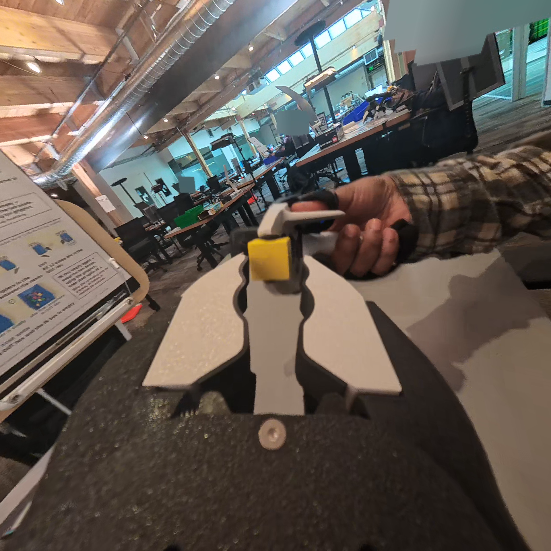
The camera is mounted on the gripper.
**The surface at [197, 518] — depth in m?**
Approximately 0.039 meters

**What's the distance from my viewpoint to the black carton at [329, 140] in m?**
Approximately 1.681 meters

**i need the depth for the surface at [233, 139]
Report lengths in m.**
Approximately 2.947 meters

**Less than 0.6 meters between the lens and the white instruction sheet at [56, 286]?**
Yes

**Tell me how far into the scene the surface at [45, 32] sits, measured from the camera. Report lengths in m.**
Approximately 2.757 meters

